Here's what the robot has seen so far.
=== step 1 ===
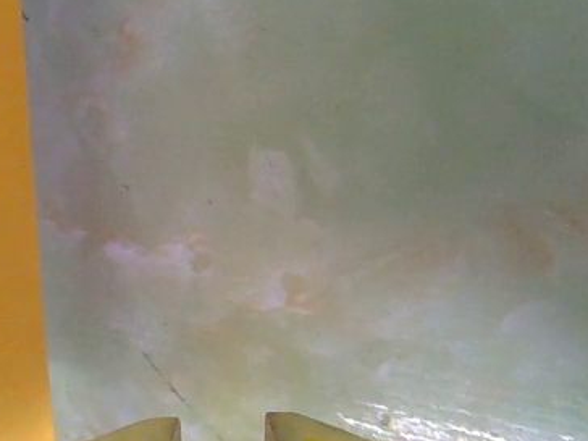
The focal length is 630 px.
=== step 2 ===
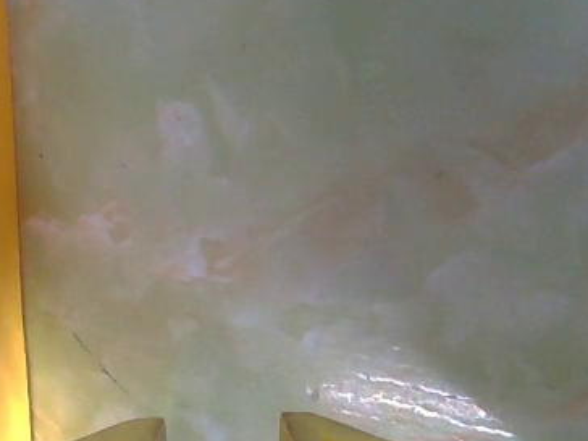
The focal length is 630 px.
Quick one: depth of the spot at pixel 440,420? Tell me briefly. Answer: 4.3 inches or so.
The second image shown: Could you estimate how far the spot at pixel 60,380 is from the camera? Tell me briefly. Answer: About 6.8 inches from the camera.
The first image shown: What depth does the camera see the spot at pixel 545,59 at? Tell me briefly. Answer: Close to 4.2 inches.
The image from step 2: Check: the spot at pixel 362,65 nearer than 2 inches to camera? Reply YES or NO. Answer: NO.
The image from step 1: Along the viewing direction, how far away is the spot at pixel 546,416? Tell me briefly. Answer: 4.6 inches or so.
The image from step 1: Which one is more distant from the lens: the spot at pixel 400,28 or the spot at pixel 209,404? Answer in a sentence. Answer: My answer is the spot at pixel 209,404.
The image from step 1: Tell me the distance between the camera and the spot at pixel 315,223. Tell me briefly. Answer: Approximately 5.4 inches.
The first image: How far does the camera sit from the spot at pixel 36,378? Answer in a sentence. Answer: It's about 5.4 inches away.
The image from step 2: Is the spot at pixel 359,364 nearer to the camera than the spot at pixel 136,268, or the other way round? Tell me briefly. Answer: The spot at pixel 359,364, I think.
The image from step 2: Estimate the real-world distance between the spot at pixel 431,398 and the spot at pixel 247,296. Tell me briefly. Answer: Around 1.5 inches, point to point.
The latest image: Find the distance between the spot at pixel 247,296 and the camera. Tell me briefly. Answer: Roughly 4.9 inches from the viewpoint.
